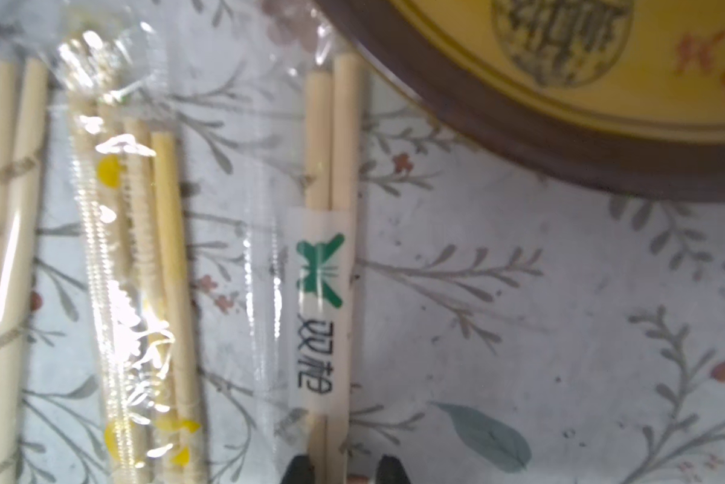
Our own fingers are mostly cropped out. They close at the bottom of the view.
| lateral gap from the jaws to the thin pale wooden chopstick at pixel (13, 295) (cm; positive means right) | -7.8 |
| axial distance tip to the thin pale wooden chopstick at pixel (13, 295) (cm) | 1.7 |
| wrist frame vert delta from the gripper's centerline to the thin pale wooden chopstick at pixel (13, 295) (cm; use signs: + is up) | +3.7 |
